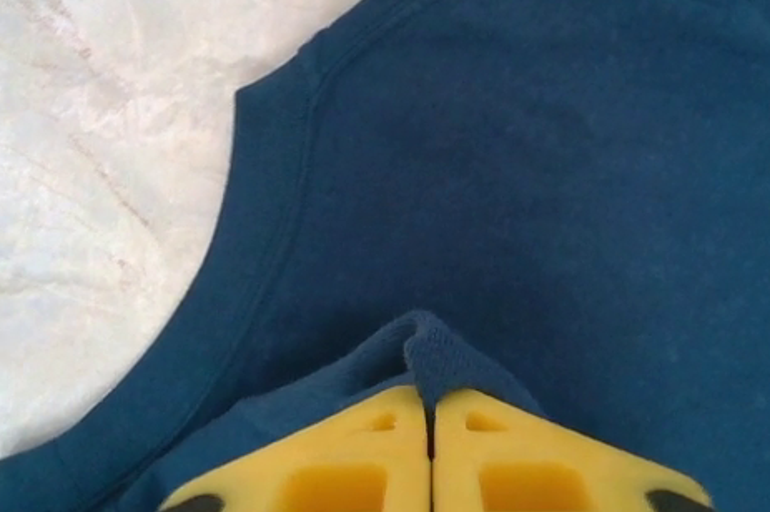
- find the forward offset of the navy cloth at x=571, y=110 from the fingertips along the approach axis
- Approximately 13.0 cm.
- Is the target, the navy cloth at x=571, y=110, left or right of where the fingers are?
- Right, judging by the image.
